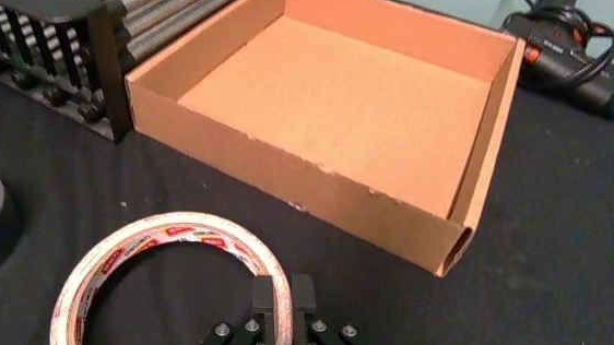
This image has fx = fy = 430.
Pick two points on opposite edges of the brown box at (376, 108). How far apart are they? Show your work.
Real size ≈ 20.2 cm
Edge pixels: (201, 24), (493, 164)
Size in the image = √((493 − 201)² + (164 − 24)²) = 324 px
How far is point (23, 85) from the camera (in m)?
0.291
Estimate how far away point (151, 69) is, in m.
0.260
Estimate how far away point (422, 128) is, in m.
0.291
